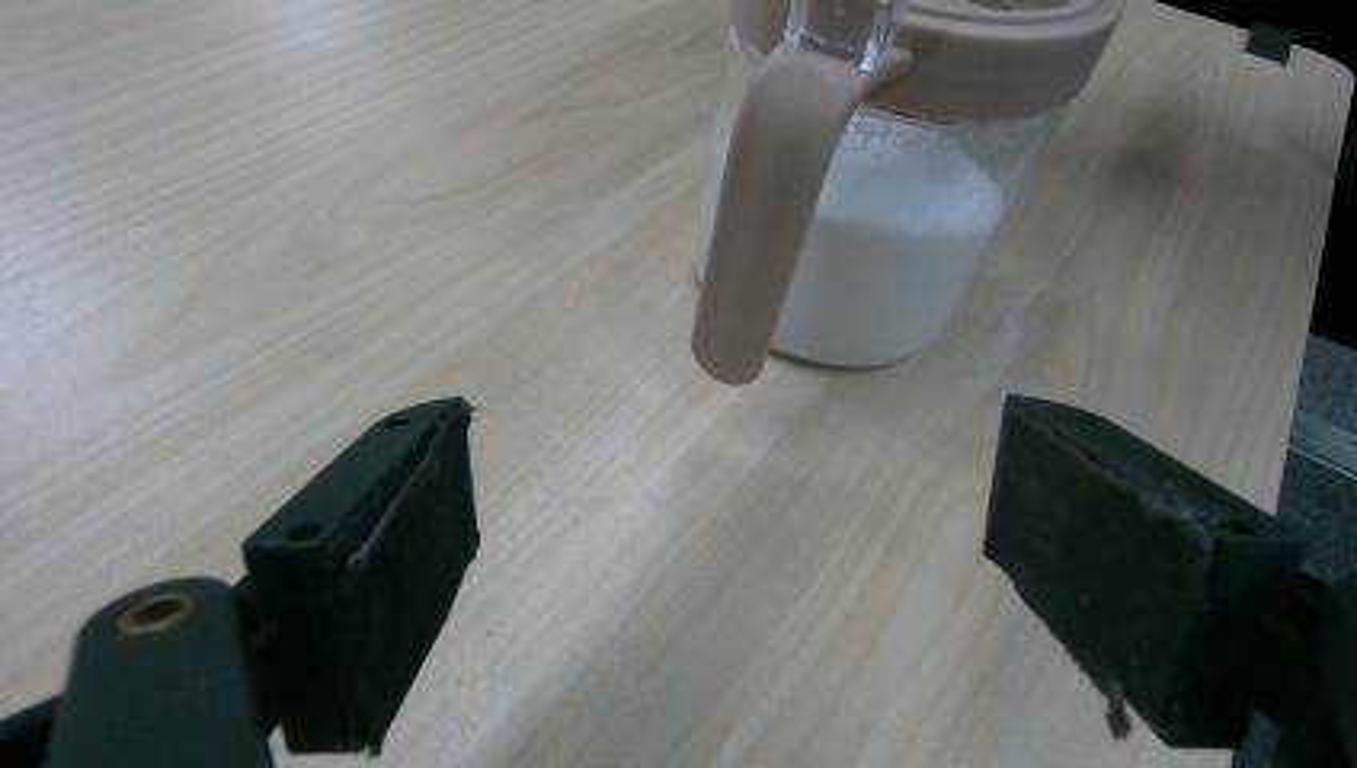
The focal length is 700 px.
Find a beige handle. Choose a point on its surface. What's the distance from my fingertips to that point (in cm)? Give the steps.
Where the fingertips would meet: pixel (737, 430), depth ≈ 11.4 cm
Beige handle: pixel (808, 88), depth ≈ 11.3 cm
Forward = object depth - fingertip depth = 11.3 - 11.4 = -0.1 cm
Right of the fingertips ≈ 1.1 cm
Down from the fingertips ≈ -5.6 cm
Total distance = √(forward² + right² + down²) = √((-0.1)² + 1.1² + (-5.6)²) = 5.7 cm
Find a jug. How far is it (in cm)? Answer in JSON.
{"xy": [891, 104], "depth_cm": 13.0}
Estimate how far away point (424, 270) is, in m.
0.202
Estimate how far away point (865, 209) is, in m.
0.154
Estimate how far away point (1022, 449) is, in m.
0.089
